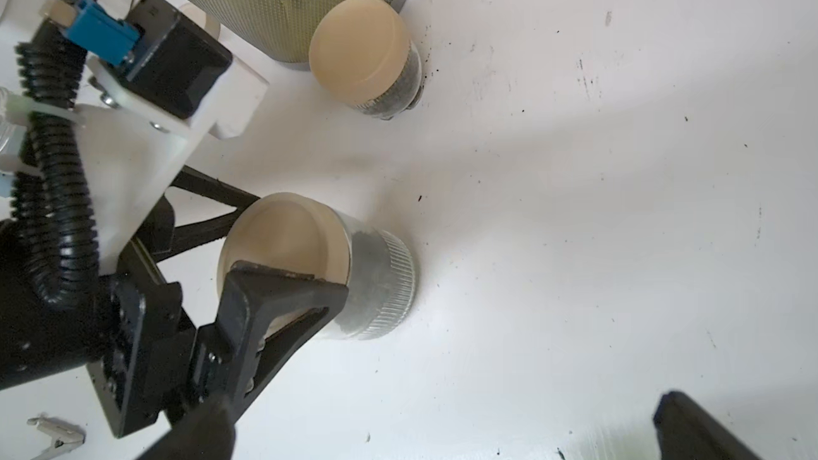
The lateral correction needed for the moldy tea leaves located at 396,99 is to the left.
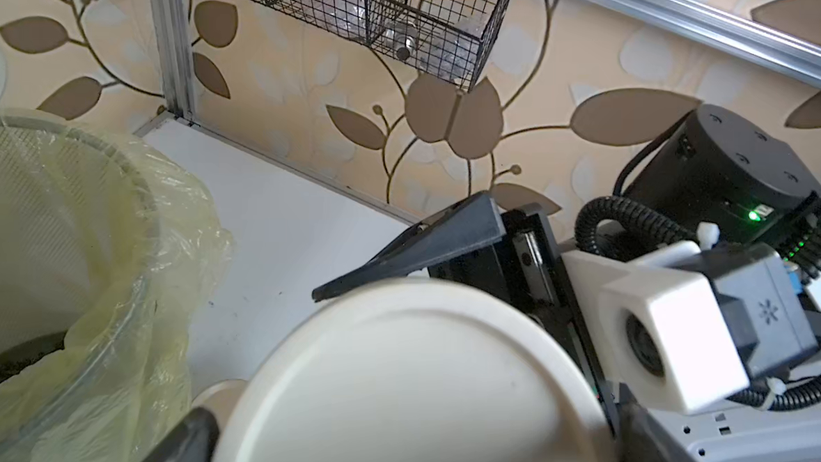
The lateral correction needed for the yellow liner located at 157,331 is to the left.
